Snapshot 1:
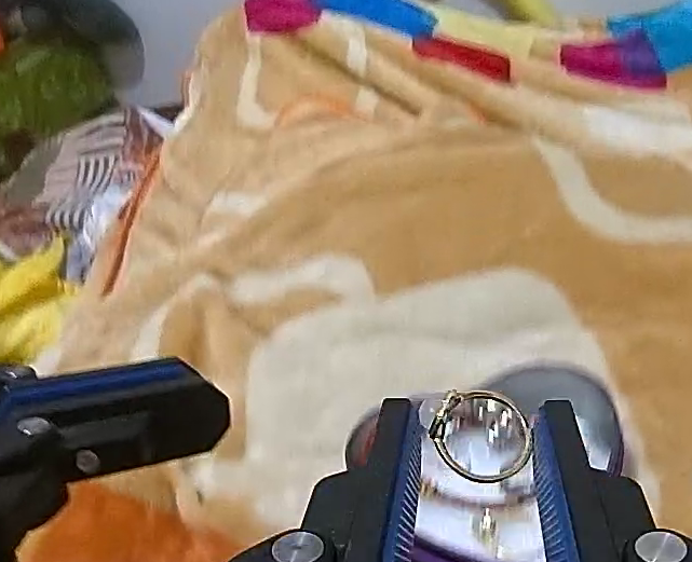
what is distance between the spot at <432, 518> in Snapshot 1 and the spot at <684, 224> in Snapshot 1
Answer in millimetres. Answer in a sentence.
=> The distance of the spot at <432, 518> in Snapshot 1 from the spot at <684, 224> in Snapshot 1 is about 216mm.
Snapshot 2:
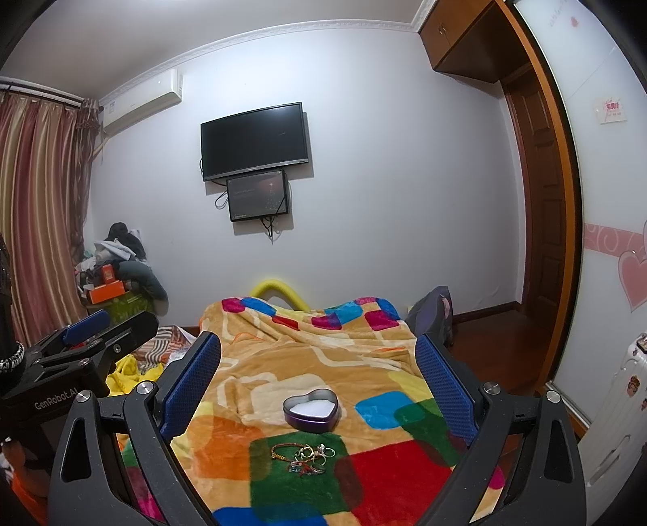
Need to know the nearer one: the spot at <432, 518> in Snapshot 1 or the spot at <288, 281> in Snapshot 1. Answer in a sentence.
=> Looking at the spot at <432, 518> in Snapshot 1 and the spot at <288, 281> in Snapshot 1, the camera sits closer to the spot at <432, 518> in Snapshot 1.
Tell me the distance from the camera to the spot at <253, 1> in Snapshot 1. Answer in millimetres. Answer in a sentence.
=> The camera is separated from the spot at <253, 1> in Snapshot 1 by 714mm.
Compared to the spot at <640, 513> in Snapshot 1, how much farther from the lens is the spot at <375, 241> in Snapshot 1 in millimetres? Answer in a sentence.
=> The range offset of the spot at <375, 241> in Snapshot 1 beyond the spot at <640, 513> in Snapshot 1 is 286mm.
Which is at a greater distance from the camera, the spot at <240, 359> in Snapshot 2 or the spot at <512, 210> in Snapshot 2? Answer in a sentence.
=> Of the spot at <240, 359> in Snapshot 2 and the spot at <512, 210> in Snapshot 2, the one with the larger depth is the spot at <512, 210> in Snapshot 2.
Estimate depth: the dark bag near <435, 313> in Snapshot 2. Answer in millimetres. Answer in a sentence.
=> The distance from the camera to the dark bag near <435, 313> in Snapshot 2 comes out to 1428mm.
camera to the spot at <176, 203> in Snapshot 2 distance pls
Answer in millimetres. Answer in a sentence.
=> The estimated depth of the spot at <176, 203> in Snapshot 2 from the camera is 1596mm.
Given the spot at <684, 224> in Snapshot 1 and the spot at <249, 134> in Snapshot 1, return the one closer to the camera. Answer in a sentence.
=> Between the spot at <684, 224> in Snapshot 1 and the spot at <249, 134> in Snapshot 1, the one that comes first in depth is the spot at <684, 224> in Snapshot 1.
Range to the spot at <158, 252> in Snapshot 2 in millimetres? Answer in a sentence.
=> The estimated depth of the spot at <158, 252> in Snapshot 2 from the camera is 1668mm.
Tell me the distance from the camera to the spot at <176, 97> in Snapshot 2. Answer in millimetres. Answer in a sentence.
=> The spot at <176, 97> in Snapshot 2 is at a depth of 1389mm.
